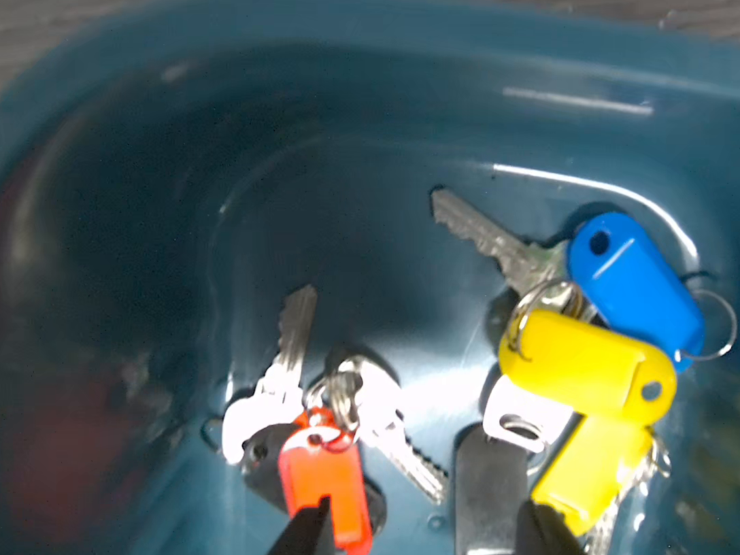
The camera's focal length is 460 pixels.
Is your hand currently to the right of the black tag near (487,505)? No.
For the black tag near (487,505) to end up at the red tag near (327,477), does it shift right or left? Left.
